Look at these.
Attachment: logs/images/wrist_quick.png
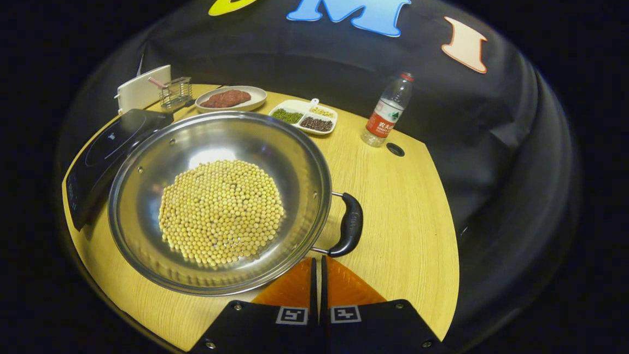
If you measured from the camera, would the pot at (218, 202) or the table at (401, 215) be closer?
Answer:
pot
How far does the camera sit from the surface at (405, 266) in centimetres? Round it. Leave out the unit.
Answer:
19
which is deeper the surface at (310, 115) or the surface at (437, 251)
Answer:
surface at (310, 115)
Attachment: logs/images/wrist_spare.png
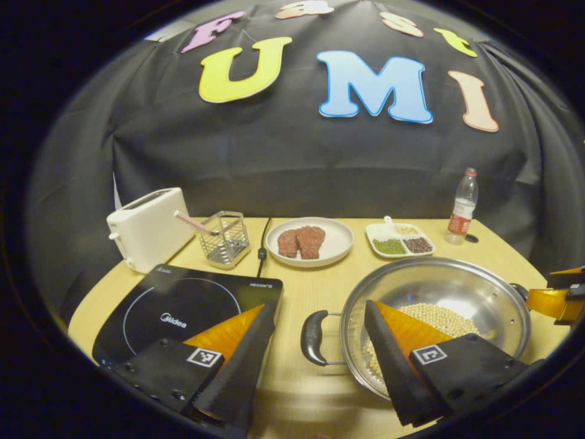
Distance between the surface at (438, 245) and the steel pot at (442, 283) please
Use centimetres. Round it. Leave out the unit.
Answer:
23
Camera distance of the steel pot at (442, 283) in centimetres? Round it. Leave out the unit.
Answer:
23
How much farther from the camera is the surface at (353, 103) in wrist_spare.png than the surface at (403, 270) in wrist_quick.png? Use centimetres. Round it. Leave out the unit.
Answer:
28
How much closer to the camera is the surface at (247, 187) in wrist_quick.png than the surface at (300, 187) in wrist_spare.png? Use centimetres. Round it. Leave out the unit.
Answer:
39
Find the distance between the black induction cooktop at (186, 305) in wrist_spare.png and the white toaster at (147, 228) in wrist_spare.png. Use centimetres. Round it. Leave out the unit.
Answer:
26
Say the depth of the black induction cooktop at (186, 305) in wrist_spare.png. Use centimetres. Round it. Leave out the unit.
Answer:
24
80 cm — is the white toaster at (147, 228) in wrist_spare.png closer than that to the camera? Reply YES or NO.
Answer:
YES
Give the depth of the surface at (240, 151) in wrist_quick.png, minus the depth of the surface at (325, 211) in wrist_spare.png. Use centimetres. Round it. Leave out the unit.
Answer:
-38
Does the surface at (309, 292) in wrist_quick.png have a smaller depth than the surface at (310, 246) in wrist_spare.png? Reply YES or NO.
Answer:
YES
